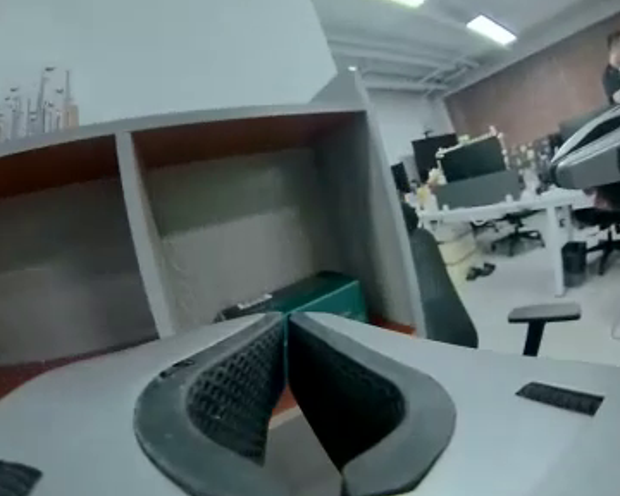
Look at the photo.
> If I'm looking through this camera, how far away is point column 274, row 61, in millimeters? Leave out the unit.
351
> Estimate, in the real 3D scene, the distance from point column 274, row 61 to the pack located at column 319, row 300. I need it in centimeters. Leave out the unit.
37.2
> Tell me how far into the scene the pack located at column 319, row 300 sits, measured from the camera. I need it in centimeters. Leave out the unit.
30.8
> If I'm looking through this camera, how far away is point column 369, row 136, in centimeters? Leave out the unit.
28.1
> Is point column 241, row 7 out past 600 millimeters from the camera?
No.
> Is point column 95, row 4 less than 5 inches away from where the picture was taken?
No.
